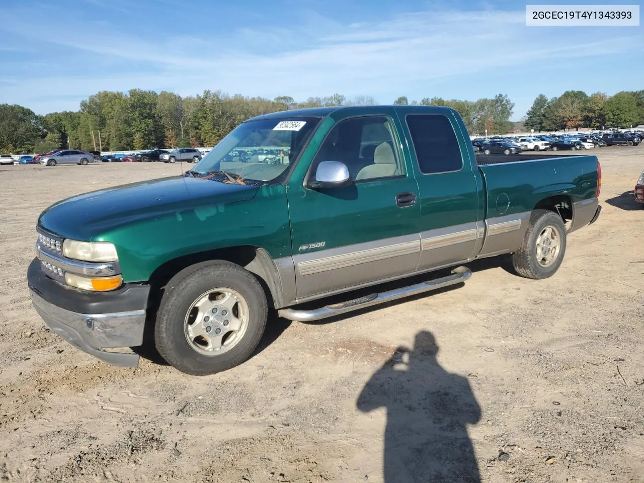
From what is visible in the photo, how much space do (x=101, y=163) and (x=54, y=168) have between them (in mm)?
14015

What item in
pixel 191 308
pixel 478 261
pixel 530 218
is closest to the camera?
pixel 191 308

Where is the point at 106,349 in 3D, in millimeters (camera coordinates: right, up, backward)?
(-1898, -950, -4398)

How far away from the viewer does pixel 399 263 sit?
4461 mm

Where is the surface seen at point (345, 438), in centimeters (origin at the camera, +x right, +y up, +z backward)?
(14, -117, -296)

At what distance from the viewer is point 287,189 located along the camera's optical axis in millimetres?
3820

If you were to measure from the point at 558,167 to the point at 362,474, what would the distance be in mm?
4473

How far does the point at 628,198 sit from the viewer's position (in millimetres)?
12008

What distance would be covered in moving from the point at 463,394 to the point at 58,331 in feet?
9.40

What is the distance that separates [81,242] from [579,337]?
402 cm

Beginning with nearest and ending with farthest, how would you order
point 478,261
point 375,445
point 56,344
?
point 375,445 → point 56,344 → point 478,261

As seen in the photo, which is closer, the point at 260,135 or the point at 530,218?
the point at 260,135

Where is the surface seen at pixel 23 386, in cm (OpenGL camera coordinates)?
(-218, -105, -364)

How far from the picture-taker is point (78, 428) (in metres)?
3.12

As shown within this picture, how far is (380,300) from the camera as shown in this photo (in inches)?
169

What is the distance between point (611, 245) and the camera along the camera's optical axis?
753 cm

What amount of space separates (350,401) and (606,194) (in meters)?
12.1

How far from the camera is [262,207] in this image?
12.1ft

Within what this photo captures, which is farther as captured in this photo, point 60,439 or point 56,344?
point 56,344

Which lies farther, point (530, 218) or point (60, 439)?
point (530, 218)

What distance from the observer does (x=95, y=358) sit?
405 centimetres

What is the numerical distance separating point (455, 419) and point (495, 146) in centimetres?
4598

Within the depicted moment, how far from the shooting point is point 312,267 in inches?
155
